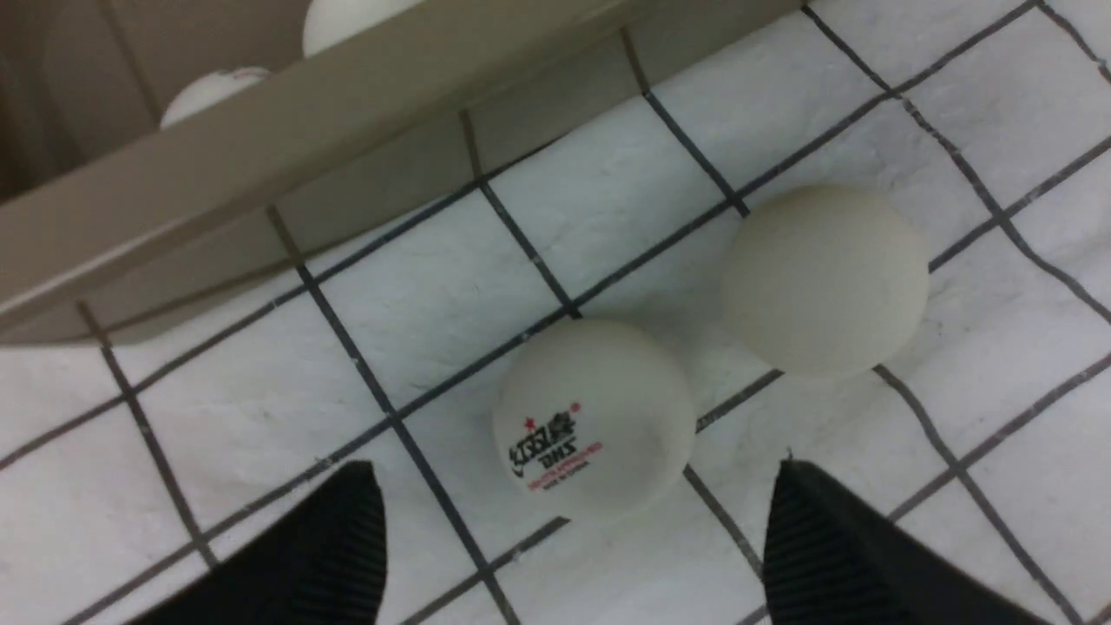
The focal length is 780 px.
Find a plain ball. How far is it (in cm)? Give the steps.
Position in the image: (827, 263)
Endpoints: (724, 281), (928, 281)
Apparent span = 928 - 724 = 204 px
Actual span ~ 4.0 cm
Distance from the camera = focal length * actual span / apparent span = 780 * 4.0 / 204 = 15.3 cm
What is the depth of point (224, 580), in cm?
8.2
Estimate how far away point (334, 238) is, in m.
0.177
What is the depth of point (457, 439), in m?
0.175
